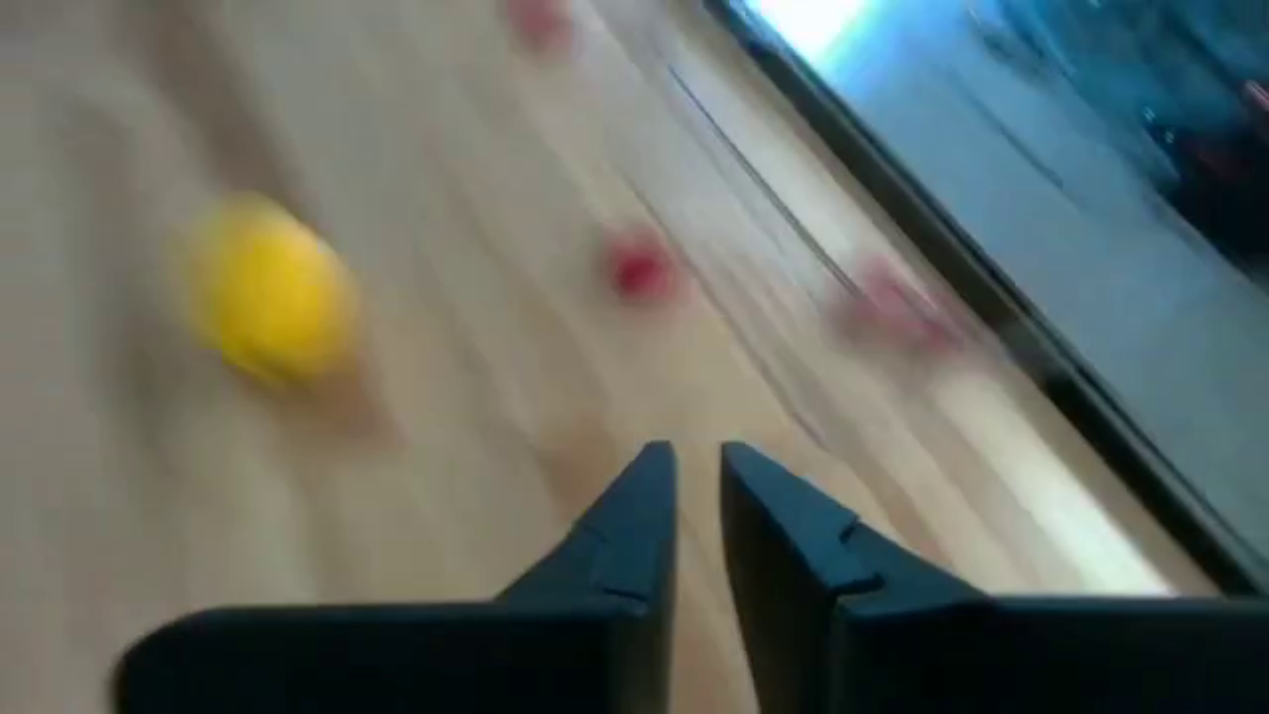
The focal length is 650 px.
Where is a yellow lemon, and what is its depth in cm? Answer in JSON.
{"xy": [274, 300], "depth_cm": 23.0}
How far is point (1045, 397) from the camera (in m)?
0.357
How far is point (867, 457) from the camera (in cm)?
30.7
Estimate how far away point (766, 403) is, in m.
0.311
